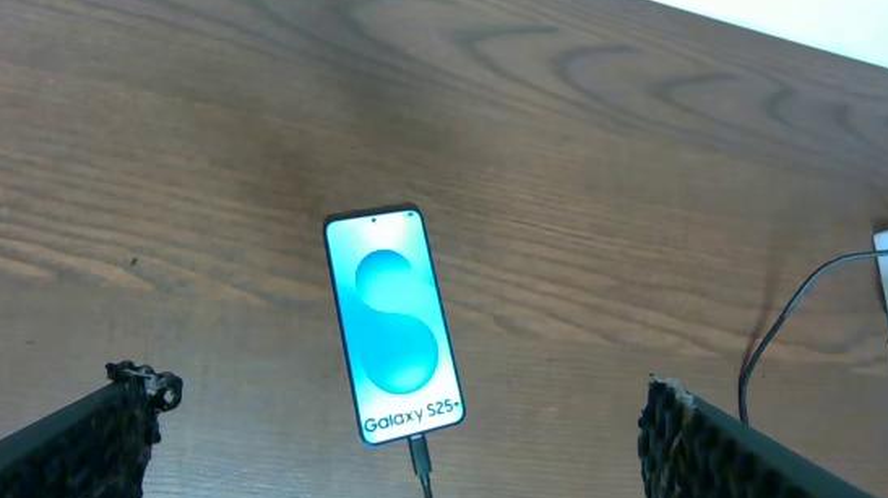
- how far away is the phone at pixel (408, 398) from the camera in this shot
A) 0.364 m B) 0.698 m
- A
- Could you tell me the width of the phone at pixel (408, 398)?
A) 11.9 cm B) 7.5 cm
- B
